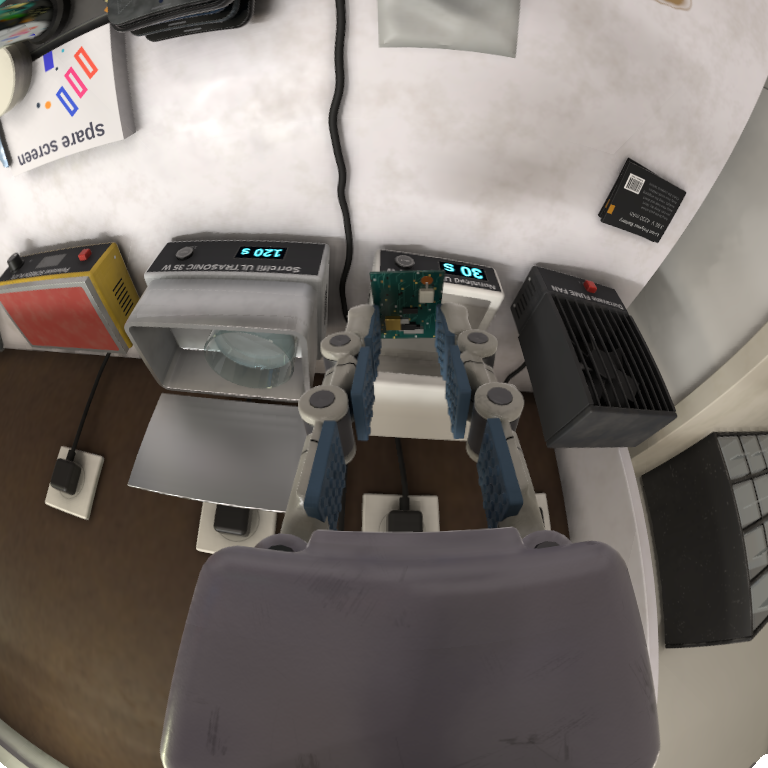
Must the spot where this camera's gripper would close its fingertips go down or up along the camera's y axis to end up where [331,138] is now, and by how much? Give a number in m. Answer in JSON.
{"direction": "up", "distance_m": 0.155}

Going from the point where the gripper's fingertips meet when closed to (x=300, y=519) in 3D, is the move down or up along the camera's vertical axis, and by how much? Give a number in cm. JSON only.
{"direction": "down", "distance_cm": 4.7}

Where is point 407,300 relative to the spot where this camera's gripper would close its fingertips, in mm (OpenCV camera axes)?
(0, -21, 5)

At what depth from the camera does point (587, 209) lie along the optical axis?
23.1 centimetres

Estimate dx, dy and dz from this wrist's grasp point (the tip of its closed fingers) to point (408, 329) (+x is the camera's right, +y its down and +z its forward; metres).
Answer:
(0.001, -0.011, 0.020)

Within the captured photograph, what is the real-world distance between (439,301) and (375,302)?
0.03 metres

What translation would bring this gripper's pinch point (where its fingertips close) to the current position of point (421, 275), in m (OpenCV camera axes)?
(0.005, -0.028, -0.009)

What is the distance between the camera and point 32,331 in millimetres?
253

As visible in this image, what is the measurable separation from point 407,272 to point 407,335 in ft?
0.14

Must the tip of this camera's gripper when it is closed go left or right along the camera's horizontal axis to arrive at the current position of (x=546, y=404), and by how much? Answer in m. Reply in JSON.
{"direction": "right", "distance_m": 0.121}

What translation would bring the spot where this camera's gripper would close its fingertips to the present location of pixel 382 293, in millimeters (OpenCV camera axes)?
(-11, -23, 1)

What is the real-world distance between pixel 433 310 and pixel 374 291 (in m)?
0.03

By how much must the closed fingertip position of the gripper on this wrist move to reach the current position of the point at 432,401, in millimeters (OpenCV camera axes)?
(25, 28, 103)

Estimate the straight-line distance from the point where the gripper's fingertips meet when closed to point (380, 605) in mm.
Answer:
109

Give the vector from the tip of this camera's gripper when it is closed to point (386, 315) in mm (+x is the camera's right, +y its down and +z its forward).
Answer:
(-9, -16, 14)

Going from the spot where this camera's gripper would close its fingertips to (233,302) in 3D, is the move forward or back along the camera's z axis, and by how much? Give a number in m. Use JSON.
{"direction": "forward", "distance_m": 0.085}

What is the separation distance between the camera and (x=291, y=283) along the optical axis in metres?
0.24

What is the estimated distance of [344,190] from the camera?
229 mm

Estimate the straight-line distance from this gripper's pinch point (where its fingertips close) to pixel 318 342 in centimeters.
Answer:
18.1

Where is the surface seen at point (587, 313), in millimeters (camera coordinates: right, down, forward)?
(181, -63, 261)
